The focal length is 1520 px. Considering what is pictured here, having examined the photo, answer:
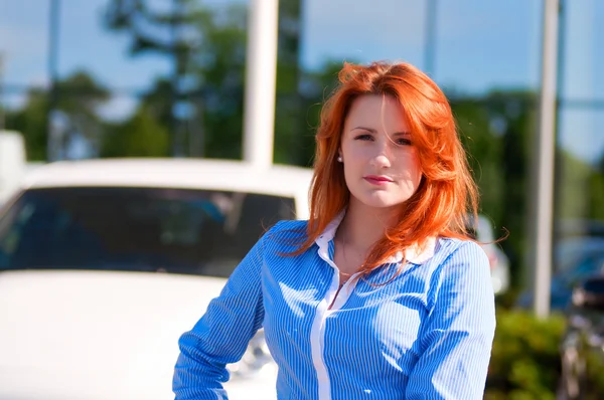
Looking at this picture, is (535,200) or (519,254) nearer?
(535,200)

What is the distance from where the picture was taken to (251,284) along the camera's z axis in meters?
3.29

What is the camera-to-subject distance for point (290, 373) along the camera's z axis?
304cm

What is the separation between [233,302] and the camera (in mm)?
3303

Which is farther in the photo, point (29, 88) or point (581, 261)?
point (29, 88)

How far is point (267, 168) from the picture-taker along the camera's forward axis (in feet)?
26.3

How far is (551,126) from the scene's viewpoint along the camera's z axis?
13.5 meters

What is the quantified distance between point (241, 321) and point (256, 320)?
42 millimetres

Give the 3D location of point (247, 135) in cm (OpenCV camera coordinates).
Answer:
(-45, -53, 1237)

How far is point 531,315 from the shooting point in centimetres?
1274

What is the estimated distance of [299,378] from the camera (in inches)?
118

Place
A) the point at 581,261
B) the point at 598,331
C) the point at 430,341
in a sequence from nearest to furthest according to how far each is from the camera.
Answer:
the point at 430,341 < the point at 598,331 < the point at 581,261

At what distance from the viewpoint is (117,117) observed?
819 inches

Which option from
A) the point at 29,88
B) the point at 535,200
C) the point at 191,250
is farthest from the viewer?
the point at 29,88

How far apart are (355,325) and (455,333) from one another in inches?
7.9

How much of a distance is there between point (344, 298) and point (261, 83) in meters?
9.33

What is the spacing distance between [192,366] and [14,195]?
4359 mm

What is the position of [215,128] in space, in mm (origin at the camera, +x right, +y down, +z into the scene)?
(-1155, -966, 20377)

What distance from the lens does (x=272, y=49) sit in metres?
12.4

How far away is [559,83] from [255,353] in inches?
560

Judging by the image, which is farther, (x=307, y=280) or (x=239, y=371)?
(x=239, y=371)

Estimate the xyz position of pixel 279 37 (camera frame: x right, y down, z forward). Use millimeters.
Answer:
(-297, -2132, 19909)

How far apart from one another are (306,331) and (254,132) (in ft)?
30.5
